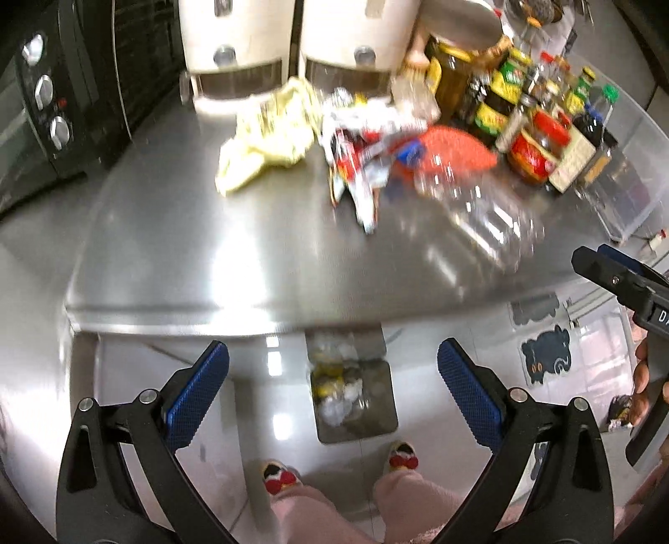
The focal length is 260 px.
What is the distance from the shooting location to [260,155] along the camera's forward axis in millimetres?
209

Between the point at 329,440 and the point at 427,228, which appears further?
the point at 329,440

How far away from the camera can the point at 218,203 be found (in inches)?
8.25

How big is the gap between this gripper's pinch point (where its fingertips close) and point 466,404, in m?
0.07

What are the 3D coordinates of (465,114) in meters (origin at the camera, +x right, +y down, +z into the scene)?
(0.224, -0.265, 0.341)

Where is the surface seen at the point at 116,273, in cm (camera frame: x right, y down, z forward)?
(-18.7, 0.4, 16.2)

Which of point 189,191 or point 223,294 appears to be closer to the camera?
point 223,294

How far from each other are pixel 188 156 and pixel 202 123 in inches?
3.18

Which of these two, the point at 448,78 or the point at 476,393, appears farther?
the point at 448,78

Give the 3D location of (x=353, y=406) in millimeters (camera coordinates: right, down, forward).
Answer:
(46, 326, 550)

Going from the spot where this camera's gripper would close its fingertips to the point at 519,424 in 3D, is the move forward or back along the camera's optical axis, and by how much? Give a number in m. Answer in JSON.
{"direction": "back", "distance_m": 0.081}

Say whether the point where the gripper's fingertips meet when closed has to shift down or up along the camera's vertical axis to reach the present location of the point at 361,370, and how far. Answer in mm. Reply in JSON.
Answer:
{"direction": "down", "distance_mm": 213}

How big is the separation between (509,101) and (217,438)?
0.92 metres

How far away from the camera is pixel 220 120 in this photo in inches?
11.16

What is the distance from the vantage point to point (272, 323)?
0.17m

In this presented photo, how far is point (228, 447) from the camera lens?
0.58 m

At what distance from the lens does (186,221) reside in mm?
196

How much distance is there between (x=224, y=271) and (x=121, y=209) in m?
0.16

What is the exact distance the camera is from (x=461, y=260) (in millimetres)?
211

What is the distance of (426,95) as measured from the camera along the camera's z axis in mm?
233

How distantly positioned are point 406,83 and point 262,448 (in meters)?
1.04

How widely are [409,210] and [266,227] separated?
0.432ft

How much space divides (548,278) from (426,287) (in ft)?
0.58

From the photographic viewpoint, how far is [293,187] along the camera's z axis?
228mm

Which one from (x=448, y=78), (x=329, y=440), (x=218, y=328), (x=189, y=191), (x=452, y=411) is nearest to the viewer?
(x=218, y=328)

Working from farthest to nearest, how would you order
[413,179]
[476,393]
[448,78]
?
[448,78]
[413,179]
[476,393]

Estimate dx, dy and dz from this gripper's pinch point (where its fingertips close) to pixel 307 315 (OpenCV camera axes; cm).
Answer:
(-1.8, -0.4, 4.1)
